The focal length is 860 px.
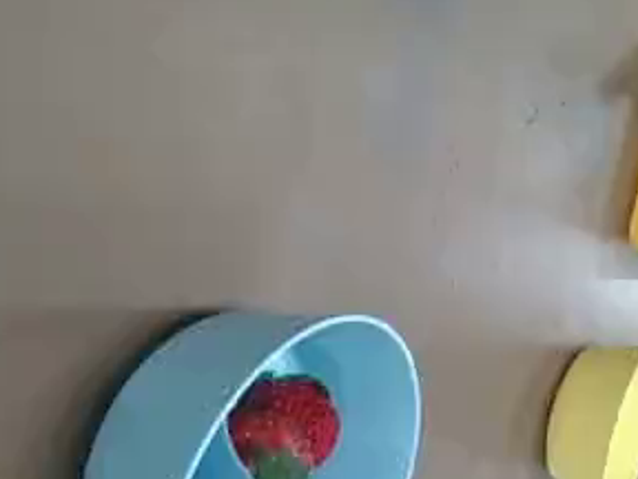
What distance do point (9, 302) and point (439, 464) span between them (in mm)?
273

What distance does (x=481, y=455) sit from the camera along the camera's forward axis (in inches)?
18.53

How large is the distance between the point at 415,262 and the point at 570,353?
0.237 meters

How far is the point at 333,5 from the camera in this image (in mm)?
289

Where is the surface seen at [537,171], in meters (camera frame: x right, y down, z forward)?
(0.114, -0.034, 0.448)

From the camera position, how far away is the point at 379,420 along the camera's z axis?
0.290 metres

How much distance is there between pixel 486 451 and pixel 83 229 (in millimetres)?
317

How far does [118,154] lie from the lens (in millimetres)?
229

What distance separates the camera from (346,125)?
0.307 meters

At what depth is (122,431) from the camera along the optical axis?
22.1 cm

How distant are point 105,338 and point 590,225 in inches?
14.80

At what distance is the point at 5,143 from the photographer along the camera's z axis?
0.203m

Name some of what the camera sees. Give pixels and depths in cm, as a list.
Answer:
- strawberries (282, 433): 25.0 cm

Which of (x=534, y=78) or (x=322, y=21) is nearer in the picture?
(x=322, y=21)

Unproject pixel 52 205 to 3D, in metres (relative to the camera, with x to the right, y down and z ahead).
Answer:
(-0.065, -0.008, 0.216)

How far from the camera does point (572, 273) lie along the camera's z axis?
0.525 metres

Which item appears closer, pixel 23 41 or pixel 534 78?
pixel 23 41

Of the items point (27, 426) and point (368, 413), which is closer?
point (27, 426)
